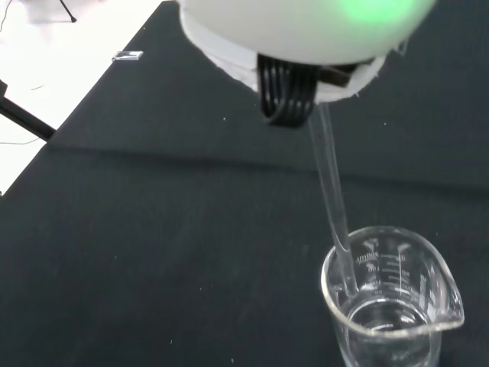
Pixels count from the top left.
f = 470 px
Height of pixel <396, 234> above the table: 3.7in
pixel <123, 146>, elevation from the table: 0.0in
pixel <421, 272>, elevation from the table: 2.7in
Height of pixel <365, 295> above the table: 1.2in
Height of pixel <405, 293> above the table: 1.3in
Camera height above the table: 13.0in
